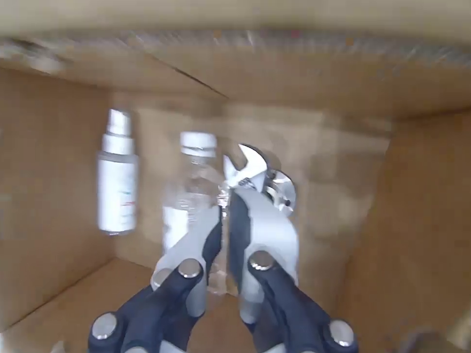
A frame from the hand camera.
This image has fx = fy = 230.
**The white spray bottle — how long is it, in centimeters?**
13.9 centimetres

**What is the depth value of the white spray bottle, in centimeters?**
25.5 centimetres

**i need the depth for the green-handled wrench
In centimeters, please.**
21.6 centimetres

